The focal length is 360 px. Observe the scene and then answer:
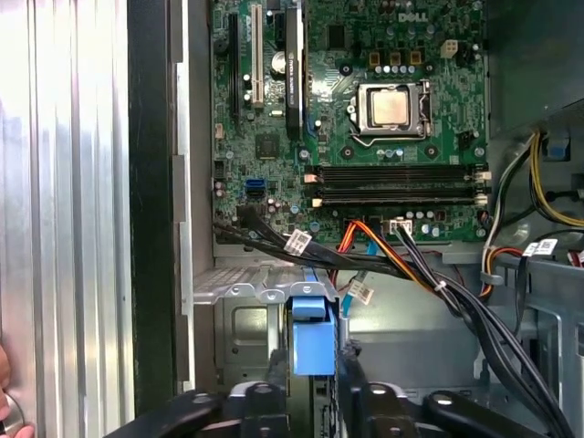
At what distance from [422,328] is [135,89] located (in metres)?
0.308

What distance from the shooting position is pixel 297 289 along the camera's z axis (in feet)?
0.599

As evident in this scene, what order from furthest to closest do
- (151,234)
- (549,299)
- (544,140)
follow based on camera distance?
(544,140)
(549,299)
(151,234)

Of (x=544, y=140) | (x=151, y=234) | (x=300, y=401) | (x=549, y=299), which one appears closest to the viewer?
(x=151, y=234)

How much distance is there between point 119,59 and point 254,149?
6.32 inches

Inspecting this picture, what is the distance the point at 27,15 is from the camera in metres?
0.341

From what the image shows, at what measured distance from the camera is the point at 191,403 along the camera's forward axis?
0.101 m

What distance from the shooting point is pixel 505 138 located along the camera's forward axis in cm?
32.6

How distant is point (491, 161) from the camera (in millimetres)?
333

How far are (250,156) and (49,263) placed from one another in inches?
8.58

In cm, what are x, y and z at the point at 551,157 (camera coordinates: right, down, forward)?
(24.2, -6.1, 33.2)

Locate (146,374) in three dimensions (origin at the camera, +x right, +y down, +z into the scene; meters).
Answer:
(-0.067, 0.070, 0.165)

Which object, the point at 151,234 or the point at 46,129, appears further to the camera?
the point at 46,129

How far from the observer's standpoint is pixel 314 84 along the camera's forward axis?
32.3cm

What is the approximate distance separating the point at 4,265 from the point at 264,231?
0.876 ft

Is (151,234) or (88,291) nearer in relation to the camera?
(151,234)

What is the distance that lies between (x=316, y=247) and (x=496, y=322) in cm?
13.7

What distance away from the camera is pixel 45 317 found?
34.1cm

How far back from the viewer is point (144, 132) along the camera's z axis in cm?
16.5

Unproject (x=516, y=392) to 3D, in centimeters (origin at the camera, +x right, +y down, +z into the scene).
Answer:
(13.6, 10.3, 21.6)

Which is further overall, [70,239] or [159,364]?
[70,239]

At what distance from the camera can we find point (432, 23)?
322mm

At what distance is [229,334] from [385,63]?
0.285 meters
